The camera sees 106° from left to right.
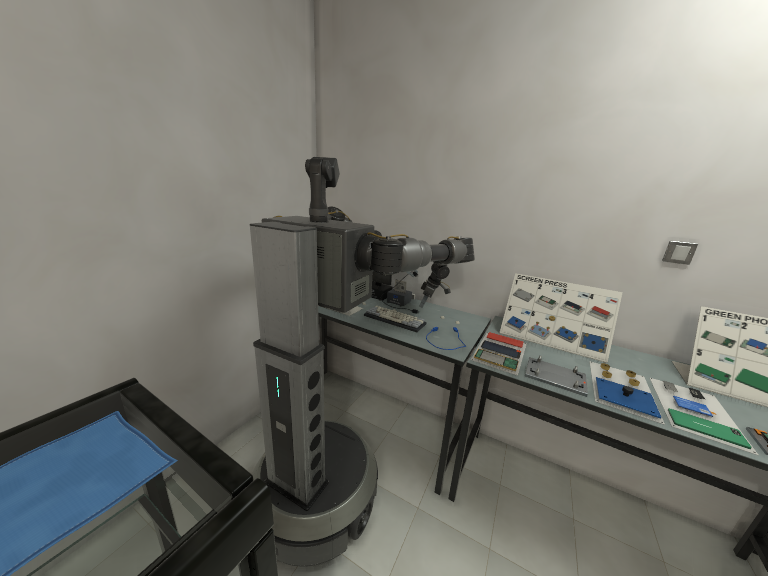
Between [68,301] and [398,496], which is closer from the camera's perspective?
[68,301]

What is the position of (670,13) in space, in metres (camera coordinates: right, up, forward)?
(1.004, 0.962, 1.014)

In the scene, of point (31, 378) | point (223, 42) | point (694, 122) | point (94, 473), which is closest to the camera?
point (94, 473)

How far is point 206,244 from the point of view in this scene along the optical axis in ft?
4.449

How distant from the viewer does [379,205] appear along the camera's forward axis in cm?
174.2

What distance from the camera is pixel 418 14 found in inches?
54.37

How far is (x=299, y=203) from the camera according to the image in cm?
181.6

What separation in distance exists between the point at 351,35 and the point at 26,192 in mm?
1558

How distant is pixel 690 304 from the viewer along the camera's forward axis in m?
1.190

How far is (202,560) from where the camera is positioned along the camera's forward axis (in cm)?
34.7

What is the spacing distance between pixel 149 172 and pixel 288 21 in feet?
3.575

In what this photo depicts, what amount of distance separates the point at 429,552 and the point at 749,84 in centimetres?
208.0

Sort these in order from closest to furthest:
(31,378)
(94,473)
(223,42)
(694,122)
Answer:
(94,473)
(31,378)
(694,122)
(223,42)

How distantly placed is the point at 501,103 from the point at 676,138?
669mm

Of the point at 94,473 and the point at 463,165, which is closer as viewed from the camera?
the point at 94,473

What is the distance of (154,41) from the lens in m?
1.044

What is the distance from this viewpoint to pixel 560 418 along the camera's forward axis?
1563mm

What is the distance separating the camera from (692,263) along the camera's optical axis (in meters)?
1.155

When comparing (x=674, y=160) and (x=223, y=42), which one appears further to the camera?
(x=223, y=42)

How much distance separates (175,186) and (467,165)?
1.321 meters

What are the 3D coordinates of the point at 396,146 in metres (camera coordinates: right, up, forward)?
(0.069, 0.782, 1.598)

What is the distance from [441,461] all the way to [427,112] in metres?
1.721

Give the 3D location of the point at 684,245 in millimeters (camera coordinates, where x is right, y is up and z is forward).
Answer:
(1190, 168, 1146)
